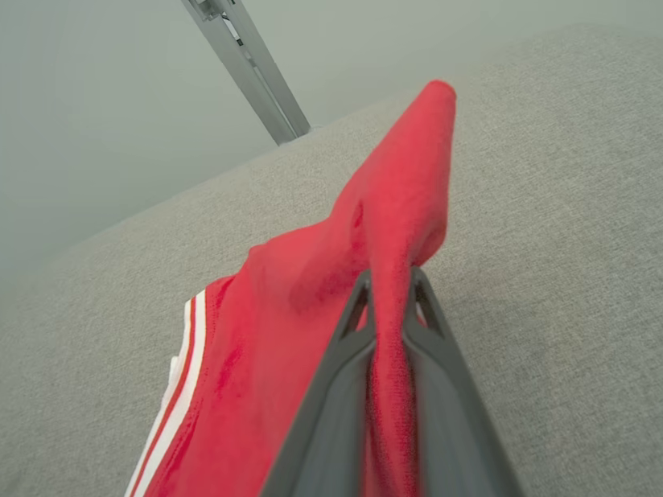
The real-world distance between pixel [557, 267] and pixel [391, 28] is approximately 59.0 centimeters.
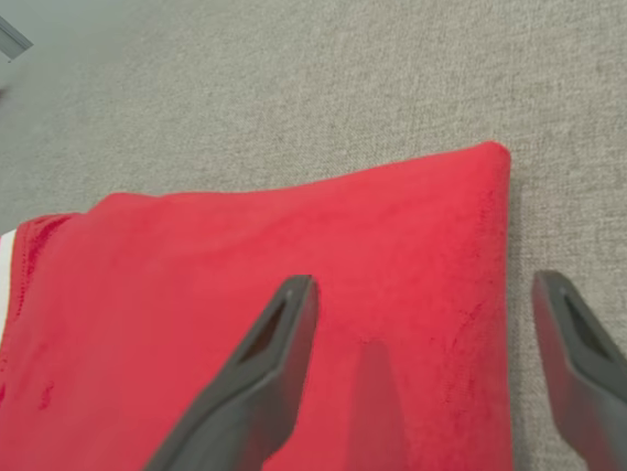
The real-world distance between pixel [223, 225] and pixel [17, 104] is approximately 35.9 centimeters.
